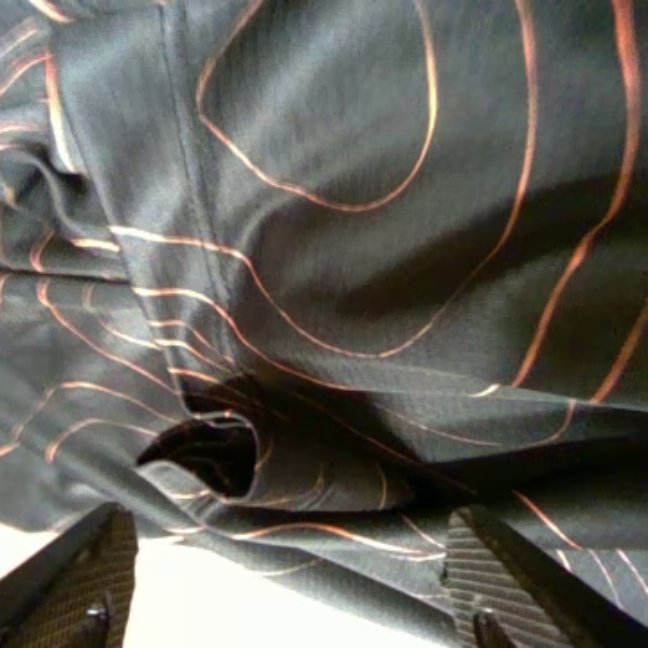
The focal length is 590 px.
| planar fingertip move to the jersey near (441,234) | Right by 26 mm, up by 43 mm. |
| remaining gripper advance to the jersey near (441,234) | 26 mm. |
